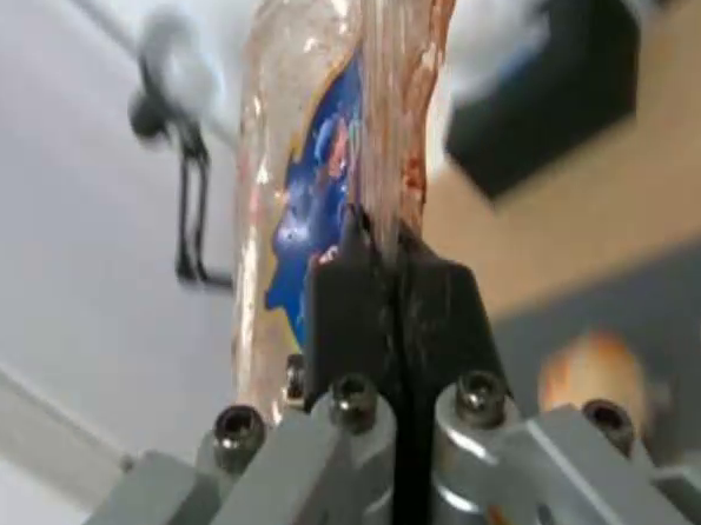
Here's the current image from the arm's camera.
Query: How do the surface at (x=18, y=117) and the surface at (x=640, y=27) compare, which is closer to the camera?
Result: the surface at (x=640, y=27)
Query: At what distance from the camera does the surface at (x=40, y=297) appear?
Result: 1.058m
Query: I need to know which is nearer the camera, the surface at (x=415, y=35) or the surface at (x=668, y=445).
Result: the surface at (x=415, y=35)
Query: Taking depth into account, what's the distance between the surface at (x=383, y=125) and the surface at (x=668, y=445)?
Result: 0.374m
Query: distance camera the surface at (x=204, y=416)
Result: 1.202m
Query: How far is the surface at (x=383, y=125) from where the picture was taken?
Result: 0.136m
Query: How far off is the surface at (x=415, y=35) from the surface at (x=40, y=297)?
Result: 1.100m
